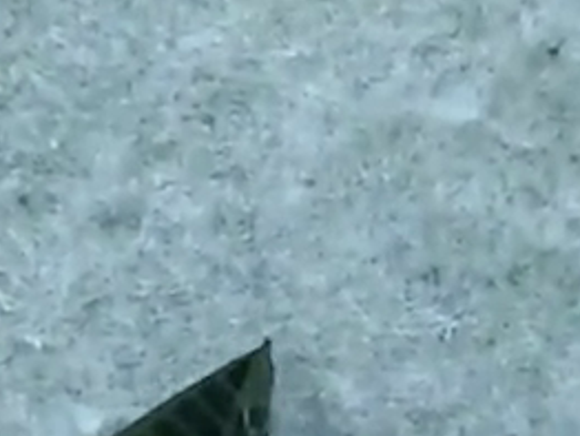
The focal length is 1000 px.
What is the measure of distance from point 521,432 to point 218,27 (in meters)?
0.06

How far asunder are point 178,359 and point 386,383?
2.8 cm

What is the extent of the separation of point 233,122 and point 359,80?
0.02 metres

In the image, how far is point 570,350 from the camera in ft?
0.41

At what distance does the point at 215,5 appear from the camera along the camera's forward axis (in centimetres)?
12.1

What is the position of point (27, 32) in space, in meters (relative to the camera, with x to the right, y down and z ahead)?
(-0.033, -0.023, 0.125)

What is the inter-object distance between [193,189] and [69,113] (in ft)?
0.06

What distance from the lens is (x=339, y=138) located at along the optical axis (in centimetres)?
12.3

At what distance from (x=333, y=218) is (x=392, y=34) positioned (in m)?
0.02

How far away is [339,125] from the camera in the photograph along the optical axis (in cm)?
12.3

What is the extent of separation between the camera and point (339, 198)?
12.5 cm

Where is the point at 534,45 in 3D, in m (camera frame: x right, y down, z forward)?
(0.029, -0.020, 0.117)

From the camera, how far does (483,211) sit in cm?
12.3

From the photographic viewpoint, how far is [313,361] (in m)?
0.13

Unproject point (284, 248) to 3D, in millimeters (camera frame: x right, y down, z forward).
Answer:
(-1, 4, 127)

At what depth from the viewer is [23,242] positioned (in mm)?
132

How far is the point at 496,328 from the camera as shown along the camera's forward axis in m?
0.13
